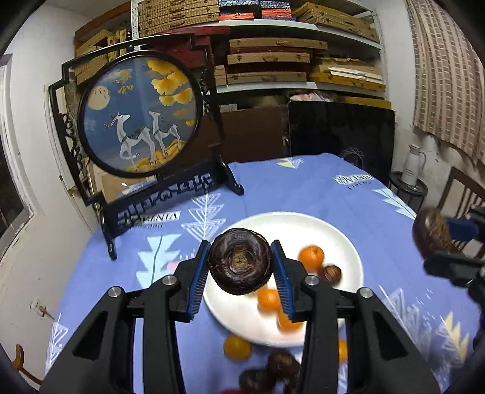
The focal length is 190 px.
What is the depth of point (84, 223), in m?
1.05
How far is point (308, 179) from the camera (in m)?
0.53
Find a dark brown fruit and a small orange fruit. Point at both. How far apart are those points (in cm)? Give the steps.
Dark brown fruit: pixel (239, 255), depth ≈ 10.3 cm
Small orange fruit: pixel (312, 256), depth ≈ 26.3 cm
Offset in the image plane ≈ 12.5 cm
Depth offset = 26.3 − 10.3 = 16.0 cm
Distance = √(offset in the image plane² + depth offset²) = √(12.5² + 16.0²) = 20.3 cm
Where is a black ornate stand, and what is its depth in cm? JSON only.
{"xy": [118, 215], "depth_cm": 39.3}
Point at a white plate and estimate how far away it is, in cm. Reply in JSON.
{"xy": [297, 232], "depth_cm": 34.9}
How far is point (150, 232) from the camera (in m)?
0.41
